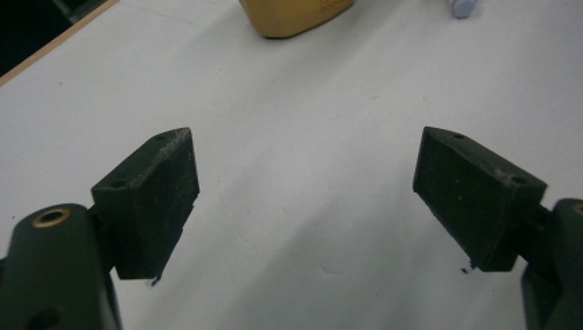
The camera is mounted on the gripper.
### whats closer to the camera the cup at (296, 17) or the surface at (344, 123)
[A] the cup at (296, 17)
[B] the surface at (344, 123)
B

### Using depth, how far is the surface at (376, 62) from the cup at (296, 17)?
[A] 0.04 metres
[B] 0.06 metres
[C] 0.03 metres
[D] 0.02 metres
B

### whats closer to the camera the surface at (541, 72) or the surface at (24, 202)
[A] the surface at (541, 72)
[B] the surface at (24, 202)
A

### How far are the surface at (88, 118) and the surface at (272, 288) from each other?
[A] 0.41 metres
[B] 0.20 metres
B

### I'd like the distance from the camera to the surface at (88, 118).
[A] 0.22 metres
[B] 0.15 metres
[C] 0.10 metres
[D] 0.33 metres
A

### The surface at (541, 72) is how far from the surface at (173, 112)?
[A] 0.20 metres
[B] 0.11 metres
A

